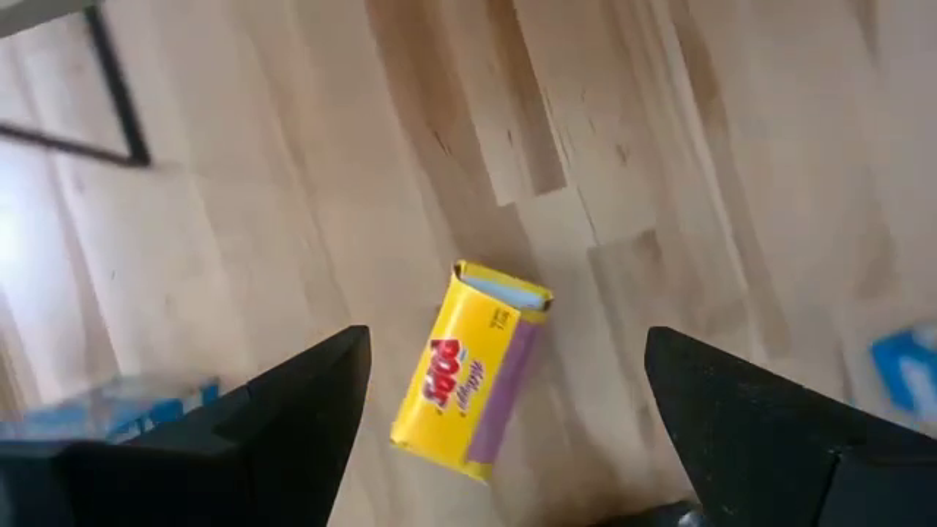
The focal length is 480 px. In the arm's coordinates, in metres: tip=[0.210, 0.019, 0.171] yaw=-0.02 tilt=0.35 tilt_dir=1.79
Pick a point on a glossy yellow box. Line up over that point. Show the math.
Glossy yellow box: pixel (454, 415)
Going straight down, the gripper lands at: (515, 319)
Error right in the picture: about -0.022 m
Error up in the picture: about -0.035 m
Picture right, in the arm's axes = (cos(yaw), sin(yaw)) = (cos(-0.02), sin(-0.02)) = (1.000, -0.020)
Picture up, in the arm's axes = (-sin(yaw), cos(yaw)) = (0.020, 1.000)
Move = error right * picture right + error up * picture up = -0.022 * (1.000, -0.020) + (-0.035) * (0.020, 1.000) = (-0.023, -0.035) m
Goal = tip + move = (0.210, 0.019) + (-0.023, -0.035) = (0.187, -0.016) m
Length of the move = sqrt((-0.023)^2 + (-0.035)^2) = 0.042 m
Lined up before the move (within 0.02 m)? 0.042 >= 0.02, so no
